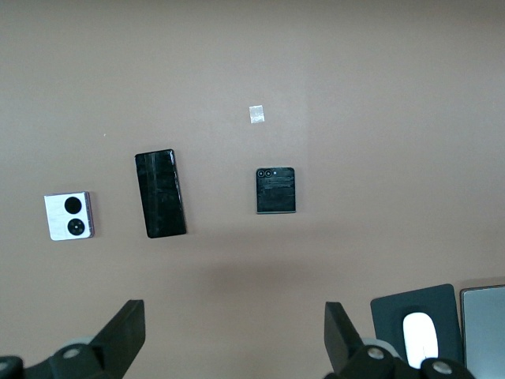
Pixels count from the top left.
1. A point further along the ray from the black flip phone @ (275,189) past the slab phone @ (160,193) lies on which side of the slab phone @ (160,193), right or left?
left
2. With the camera turned upside down around its lens axis, which side of the slab phone @ (160,193) would the black flip phone @ (275,189) be on, left or right?
left
